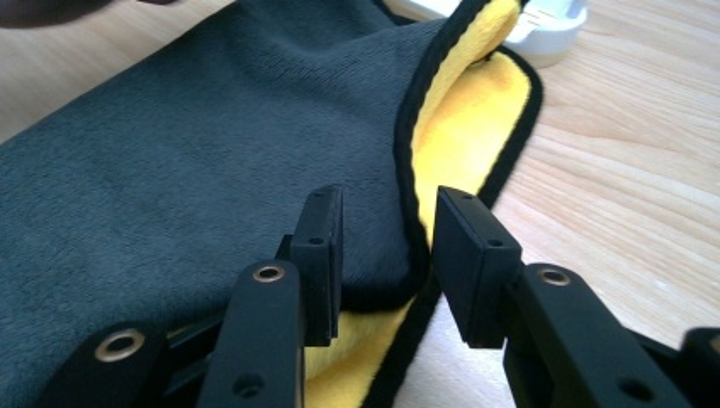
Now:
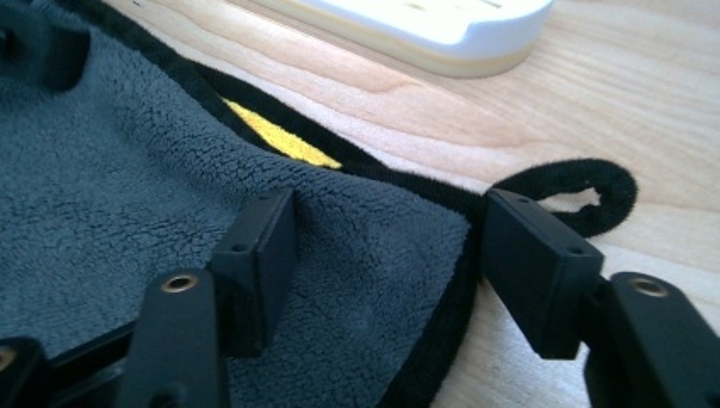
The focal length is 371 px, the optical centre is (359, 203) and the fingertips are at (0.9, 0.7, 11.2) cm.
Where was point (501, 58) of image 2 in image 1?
[546, 56]
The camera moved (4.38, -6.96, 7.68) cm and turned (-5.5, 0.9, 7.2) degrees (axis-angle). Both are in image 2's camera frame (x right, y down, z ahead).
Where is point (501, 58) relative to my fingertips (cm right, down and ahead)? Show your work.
Match in image 1: (546, 56)
Lens distortion: small
Corrected for the turn = (546, 56) rotated by (5.5, -0.9, -7.2) degrees = (524, -9)
Disparity in y = -9 − 58 = -67 px
Pixels from centre = -9 − 203 = -212 px
Depth = (focal length × move down − pixels from centre × move ahead) / disparity = (371 × (-6.96) − (-212) × 7.68) / (-67) = (-2582.16 − (-1628.16)) / (-67) = -954 / (-67) = 14.2 cm
Right of the camera = (x − centre x) × depth / focal length = (501 − 359) × 14.2 / 371 = 5.4 cm
Down from the camera = (y − centre y) × depth / focal length = (58 − 203) × 14.2 / 371 = -5.5 cm
From the fingertips = (right, down, depth) − fingertips = (5.4, -5.5, 14.2) − (0.9, 0.7, 11.2) = (4.5, -6.2, 3.0) cm
If I closed now, would that point be between the fingertips? no
